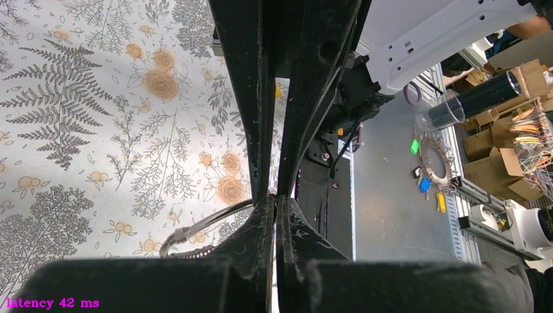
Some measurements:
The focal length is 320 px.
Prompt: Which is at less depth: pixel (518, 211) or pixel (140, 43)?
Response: pixel (140, 43)

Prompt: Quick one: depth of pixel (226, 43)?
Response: 5 in

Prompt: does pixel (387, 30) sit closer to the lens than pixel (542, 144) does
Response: yes

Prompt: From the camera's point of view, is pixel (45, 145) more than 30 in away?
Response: no

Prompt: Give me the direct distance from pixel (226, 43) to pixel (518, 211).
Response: 43 in

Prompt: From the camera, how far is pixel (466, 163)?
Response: 116 in

